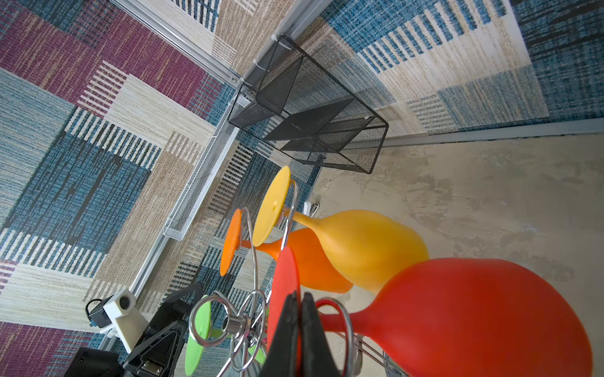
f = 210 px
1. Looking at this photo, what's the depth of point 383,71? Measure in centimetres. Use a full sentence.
Point 383,71 appears at a camera distance of 42.6 centimetres.
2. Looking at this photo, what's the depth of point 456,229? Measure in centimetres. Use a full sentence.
Point 456,229 appears at a camera distance of 37.4 centimetres.
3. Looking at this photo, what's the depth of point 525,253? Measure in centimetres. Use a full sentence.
Point 525,253 appears at a camera distance of 29.6 centimetres.
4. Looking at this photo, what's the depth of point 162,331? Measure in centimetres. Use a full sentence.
Point 162,331 appears at a camera distance of 31.1 centimetres.
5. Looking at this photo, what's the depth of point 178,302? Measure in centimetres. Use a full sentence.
Point 178,302 appears at a camera distance of 38.7 centimetres.
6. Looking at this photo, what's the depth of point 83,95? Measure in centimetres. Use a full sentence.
Point 83,95 appears at a camera distance of 56.2 centimetres.
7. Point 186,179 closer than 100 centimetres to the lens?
yes
